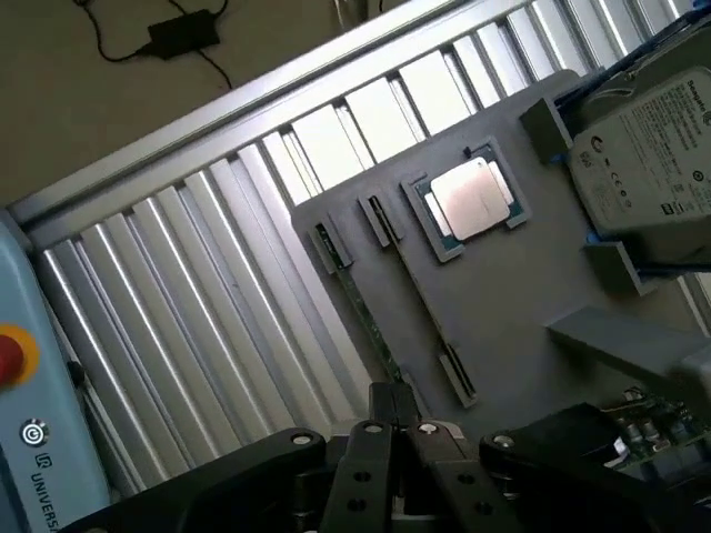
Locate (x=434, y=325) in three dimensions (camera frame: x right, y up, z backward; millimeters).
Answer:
(53, -35, -286)

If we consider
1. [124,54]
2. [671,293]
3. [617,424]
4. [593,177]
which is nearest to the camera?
[617,424]

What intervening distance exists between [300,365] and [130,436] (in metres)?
0.130

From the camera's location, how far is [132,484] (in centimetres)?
30.3

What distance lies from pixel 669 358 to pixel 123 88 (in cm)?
132.0

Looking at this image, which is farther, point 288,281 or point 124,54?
point 124,54

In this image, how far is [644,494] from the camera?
0.080 m

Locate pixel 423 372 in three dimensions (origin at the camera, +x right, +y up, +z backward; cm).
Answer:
(4.6, -6.6, -28.8)

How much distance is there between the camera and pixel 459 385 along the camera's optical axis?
0.267 meters

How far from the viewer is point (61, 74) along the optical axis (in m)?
1.149

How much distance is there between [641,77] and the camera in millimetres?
188

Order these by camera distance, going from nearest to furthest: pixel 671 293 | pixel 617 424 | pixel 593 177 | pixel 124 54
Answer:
pixel 617 424
pixel 593 177
pixel 671 293
pixel 124 54

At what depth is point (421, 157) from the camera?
11.16 inches

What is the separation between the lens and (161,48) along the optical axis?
1125 millimetres

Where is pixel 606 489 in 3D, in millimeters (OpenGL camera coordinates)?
(47, -41, -82)

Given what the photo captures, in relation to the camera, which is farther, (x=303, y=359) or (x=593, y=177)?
(x=303, y=359)

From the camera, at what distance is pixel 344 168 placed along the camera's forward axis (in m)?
0.292

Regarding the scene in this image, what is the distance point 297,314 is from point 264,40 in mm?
1047

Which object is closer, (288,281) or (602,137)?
(602,137)

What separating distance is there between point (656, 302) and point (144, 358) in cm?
34.5

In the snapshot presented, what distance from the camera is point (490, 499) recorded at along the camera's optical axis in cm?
7.6

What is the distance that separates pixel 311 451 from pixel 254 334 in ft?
0.684

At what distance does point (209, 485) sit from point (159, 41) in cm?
131.3
